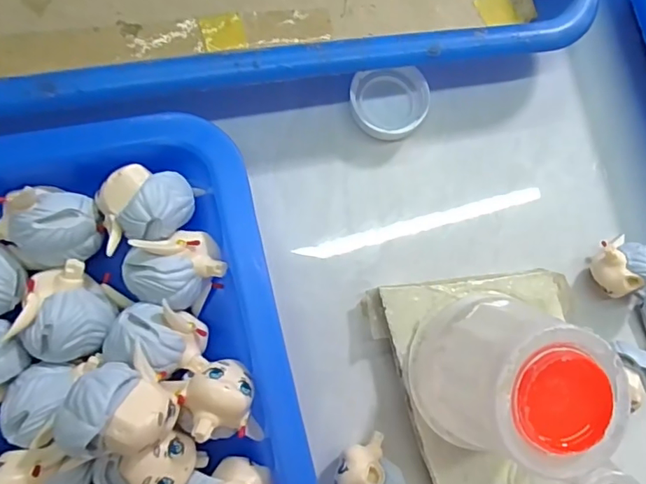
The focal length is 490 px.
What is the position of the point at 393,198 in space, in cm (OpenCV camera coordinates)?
(2.9, -1.7, 19.6)

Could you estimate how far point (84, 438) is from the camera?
0.14 meters

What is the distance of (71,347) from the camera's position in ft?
0.54

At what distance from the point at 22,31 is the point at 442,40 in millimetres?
145

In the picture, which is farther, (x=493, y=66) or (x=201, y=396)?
(x=493, y=66)

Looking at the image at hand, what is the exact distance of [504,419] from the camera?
120 mm

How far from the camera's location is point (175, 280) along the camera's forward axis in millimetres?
164

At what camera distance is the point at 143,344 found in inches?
6.19

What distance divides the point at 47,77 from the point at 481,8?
0.523ft

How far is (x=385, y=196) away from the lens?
0.641 feet

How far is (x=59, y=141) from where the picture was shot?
0.547 feet

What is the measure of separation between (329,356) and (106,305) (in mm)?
74

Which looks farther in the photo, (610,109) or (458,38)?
(610,109)

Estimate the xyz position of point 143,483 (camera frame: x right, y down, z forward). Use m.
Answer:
(-0.048, 0.069, 0.155)

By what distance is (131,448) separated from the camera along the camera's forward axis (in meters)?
0.14

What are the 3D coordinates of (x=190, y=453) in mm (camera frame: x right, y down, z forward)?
(-38, 64, 164)

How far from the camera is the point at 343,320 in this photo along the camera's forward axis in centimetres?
18.9

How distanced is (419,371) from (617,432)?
7.2 centimetres

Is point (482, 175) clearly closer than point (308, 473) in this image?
No

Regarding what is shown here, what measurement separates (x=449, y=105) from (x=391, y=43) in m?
0.04
